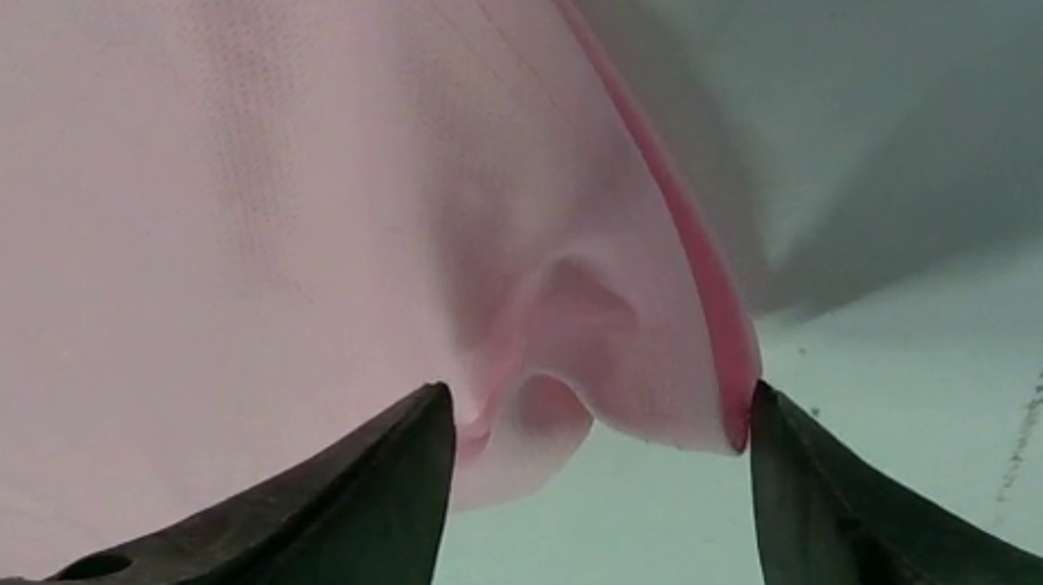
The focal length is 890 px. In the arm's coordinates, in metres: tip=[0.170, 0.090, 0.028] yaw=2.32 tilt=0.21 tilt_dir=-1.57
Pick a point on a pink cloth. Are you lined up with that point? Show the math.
Pink cloth: at (261, 146)
Where the gripper would land: (617, 339)
Offset right in the image ≈ -0.060 m
Offset up in the image ≈ 0.035 m
Image right, in the arm's axes = (cos(yaw), sin(yaw)) = (cos(2.32), sin(2.32)) = (-0.681, 0.732)
Image up, in the arm's axes = (-sin(yaw), cos(yaw)) = (-0.732, -0.681)
Move = offset right × image right + offset up × image up = -0.060 × (-0.681, 0.732) + 0.035 × (-0.732, -0.681) = (0.015, -0.068) m
Target = tip + move = (0.170, 0.090) + (0.015, -0.068) = (0.185, 0.022) m
Length of the move = √(0.015² + (-0.068)²) = 0.070 m
Lined up (within 0.02 m)? 0.070 ≥ 0.02, so no
